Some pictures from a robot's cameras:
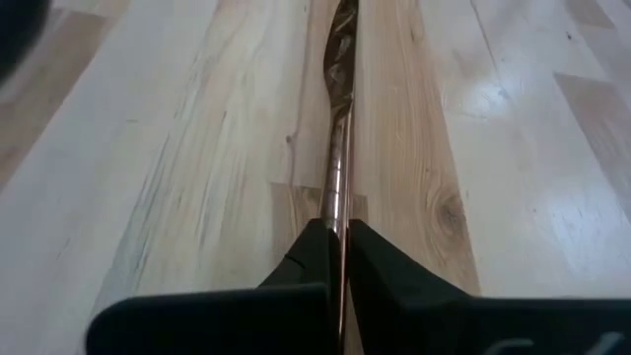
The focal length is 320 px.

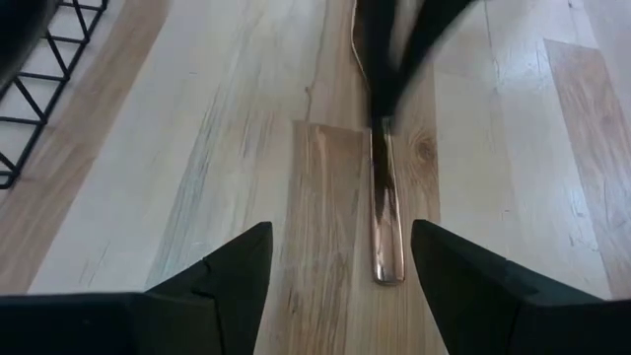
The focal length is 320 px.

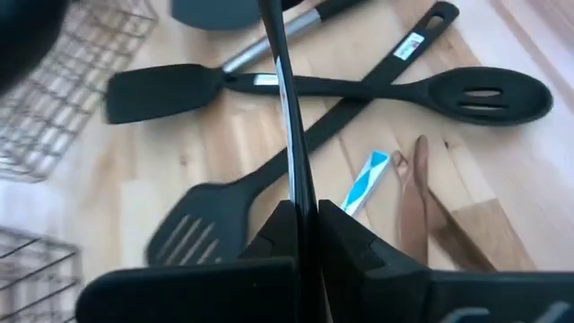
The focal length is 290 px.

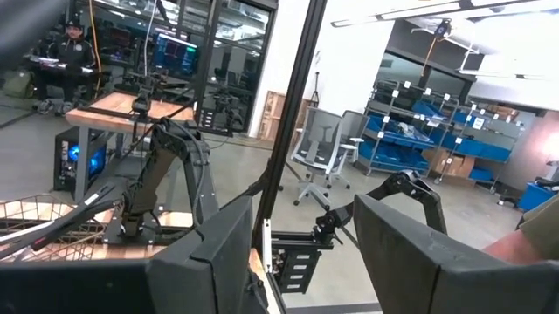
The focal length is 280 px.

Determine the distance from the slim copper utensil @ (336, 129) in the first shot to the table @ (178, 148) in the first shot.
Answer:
Around 2.2 inches
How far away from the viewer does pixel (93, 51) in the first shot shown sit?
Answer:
Around 4.6 inches
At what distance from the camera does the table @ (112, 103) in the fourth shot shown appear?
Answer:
Around 90.9 inches
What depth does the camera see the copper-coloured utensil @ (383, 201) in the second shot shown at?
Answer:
Around 6.6 inches
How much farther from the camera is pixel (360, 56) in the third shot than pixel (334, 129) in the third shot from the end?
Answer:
3.5 inches
